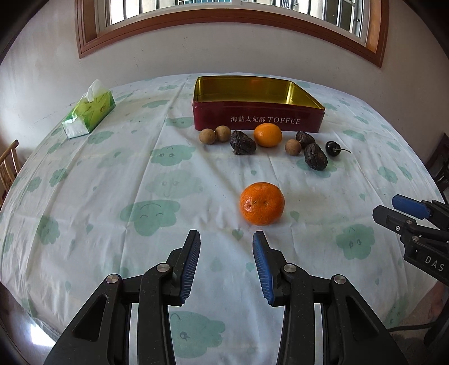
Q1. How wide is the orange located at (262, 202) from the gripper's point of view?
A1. 4.2cm

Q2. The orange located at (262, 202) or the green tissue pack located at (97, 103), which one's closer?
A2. the orange

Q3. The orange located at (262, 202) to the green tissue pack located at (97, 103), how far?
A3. 43.6cm

